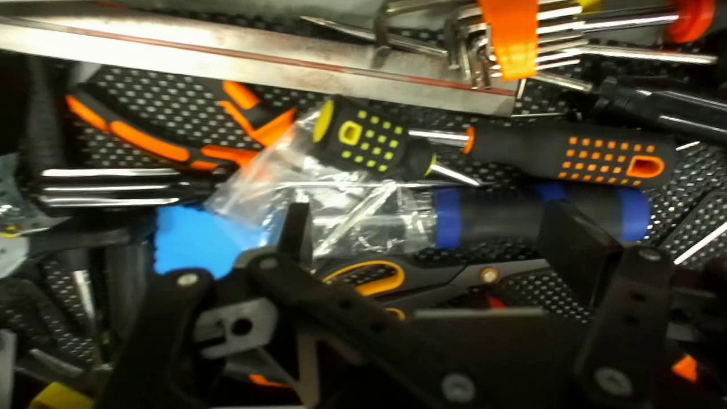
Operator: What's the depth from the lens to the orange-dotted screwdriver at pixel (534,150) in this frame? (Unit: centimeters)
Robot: about 25.6 centimeters
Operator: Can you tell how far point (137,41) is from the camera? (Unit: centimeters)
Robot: about 22.0 centimeters
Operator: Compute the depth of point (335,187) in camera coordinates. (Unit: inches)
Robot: about 10.4 inches
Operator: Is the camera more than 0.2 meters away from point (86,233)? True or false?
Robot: true
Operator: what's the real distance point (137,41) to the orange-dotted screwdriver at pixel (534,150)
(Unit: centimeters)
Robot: about 23.3 centimeters
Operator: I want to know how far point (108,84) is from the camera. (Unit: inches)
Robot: about 9.5 inches
